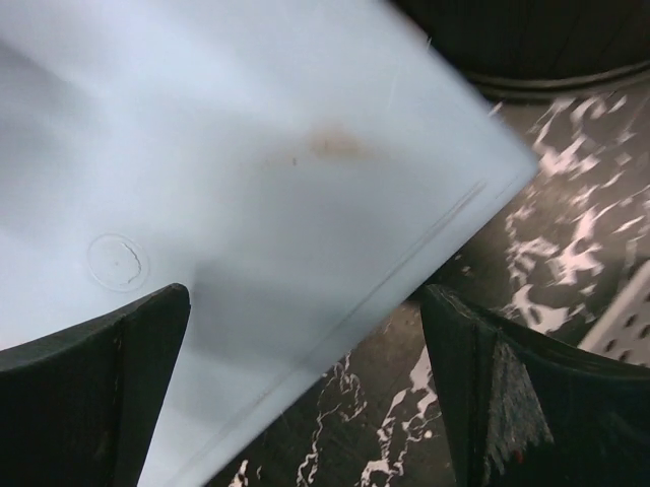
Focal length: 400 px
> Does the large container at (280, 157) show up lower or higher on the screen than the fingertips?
Higher.
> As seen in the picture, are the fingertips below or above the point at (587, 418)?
Above.
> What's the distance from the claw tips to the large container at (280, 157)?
5.0 cm.
